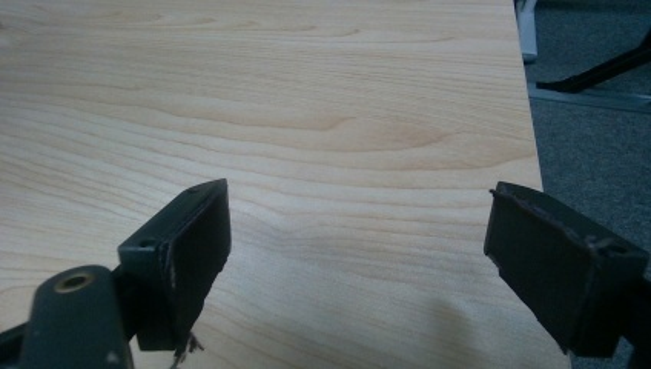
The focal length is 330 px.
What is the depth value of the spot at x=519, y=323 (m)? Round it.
0.11

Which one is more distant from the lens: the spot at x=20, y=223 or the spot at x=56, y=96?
spot at x=56, y=96

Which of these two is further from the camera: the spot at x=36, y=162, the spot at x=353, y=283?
spot at x=36, y=162

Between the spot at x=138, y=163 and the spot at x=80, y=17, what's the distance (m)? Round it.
0.21

